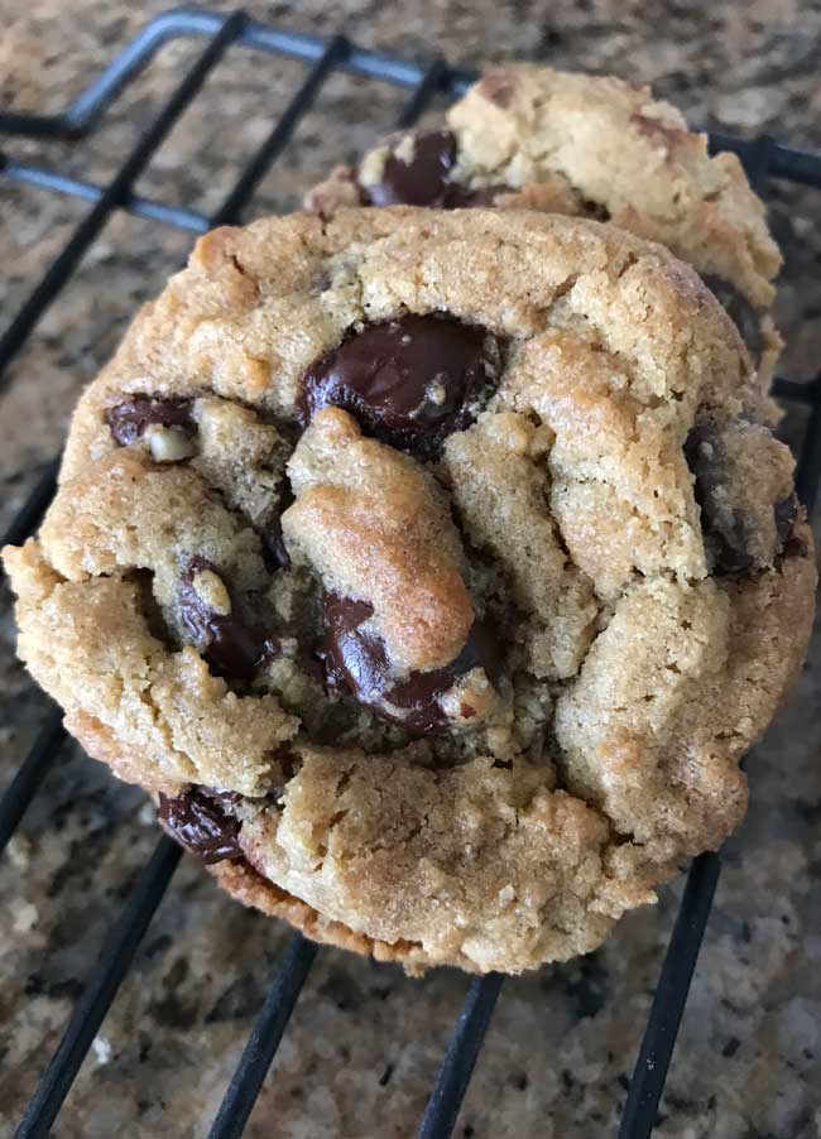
Quick one: depth of the cookie seen at (586, 179) in mm?
Answer: The distance from the camera to the cookie seen at (586, 179) is 196 mm.
How long is it, the melted chocolate chunk seen at (403, 379) in mm?
Answer: From one end to the other, the melted chocolate chunk seen at (403, 379) is roughly 19 mm.
